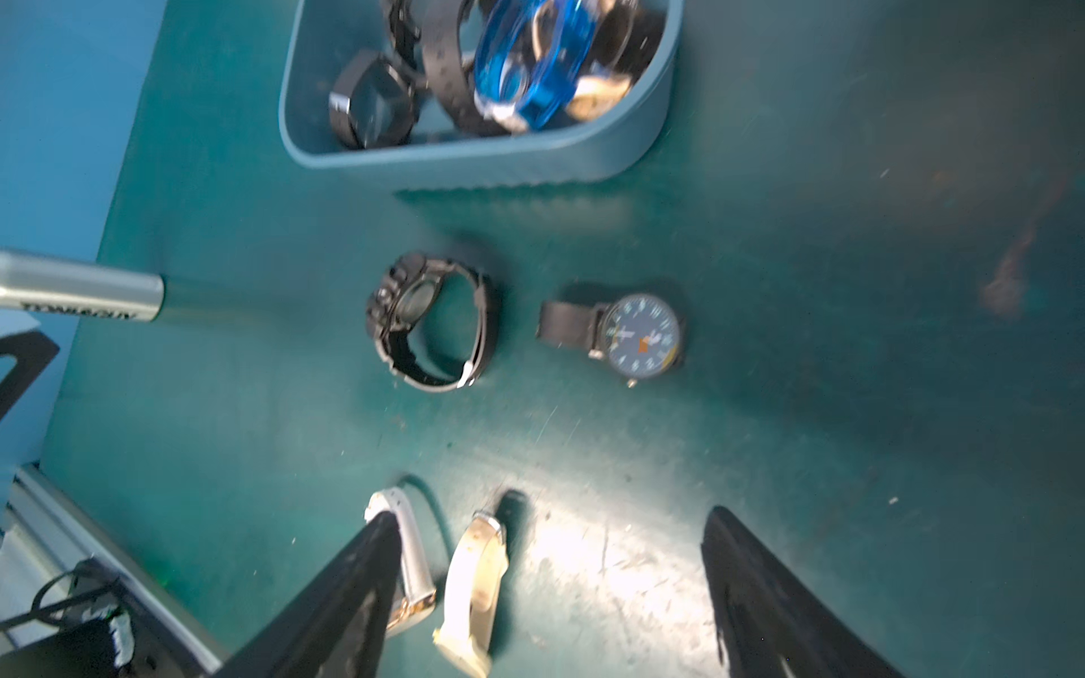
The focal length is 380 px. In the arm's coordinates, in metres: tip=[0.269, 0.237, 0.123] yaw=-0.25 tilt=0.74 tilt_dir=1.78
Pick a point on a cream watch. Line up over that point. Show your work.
Cream watch: at (472, 582)
Spot straight below the gripper: (624, 470)
Offset right in the image ≈ -0.070 m
Offset up in the image ≈ -0.050 m
Image right, in the arm's axes = (cos(yaw), sin(yaw)) = (cos(-0.25), sin(-0.25)) = (0.969, -0.247)
Image up, in the arm's axes = (-sin(yaw), cos(yaw)) = (0.247, 0.969)
Move = offset right × image right + offset up × image up = -0.070 × (0.969, -0.247) + (-0.050) × (0.247, 0.969) = (-0.080, -0.031) m
Goal = tip + move = (0.269, 0.237) + (-0.080, -0.031) = (0.189, 0.206) m
Distance to move = √((-0.080)² + (-0.031)²) = 0.086 m
Lined up already (within 0.02 m)? 0.086 ≥ 0.02, so no
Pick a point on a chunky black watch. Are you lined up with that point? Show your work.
Chunky black watch: at (434, 322)
Spot straight below the gripper: (624, 470)
Offset right in the image ≈ -0.124 m
Offset up in the image ≈ 0.080 m
Image right, in the arm's axes = (cos(yaw), sin(yaw)) = (cos(-0.25), sin(-0.25)) = (0.969, -0.247)
Image up, in the arm's axes = (-sin(yaw), cos(yaw)) = (0.247, 0.969)
Move = offset right × image right + offset up × image up = -0.124 × (0.969, -0.247) + 0.080 × (0.247, 0.969) = (-0.100, 0.108) m
Goal = tip + move = (0.269, 0.237) + (-0.100, 0.108) = (0.169, 0.345) m
Distance to move = √((-0.100)² + 0.108²) = 0.147 m
Lined up (within 0.02 m)? 0.147 ≥ 0.02, so no
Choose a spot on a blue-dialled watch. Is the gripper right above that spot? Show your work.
Blue-dialled watch: at (640, 335)
Spot straight below the gripper: (624, 470)
Offset right in the image ≈ 0.013 m
Offset up in the image ≈ 0.063 m
Image right, in the arm's axes = (cos(yaw), sin(yaw)) = (cos(-0.25), sin(-0.25)) = (0.969, -0.247)
Image up, in the arm's axes = (-sin(yaw), cos(yaw)) = (0.247, 0.969)
Move = offset right × image right + offset up × image up = 0.013 × (0.969, -0.247) + 0.063 × (0.247, 0.969) = (0.028, 0.058) m
Goal = tip + move = (0.269, 0.237) + (0.028, 0.058) = (0.297, 0.295) m
Distance to move = √(0.028² + 0.058²) = 0.064 m
Lined up (within 0.02 m)? 0.064 ≥ 0.02, so no
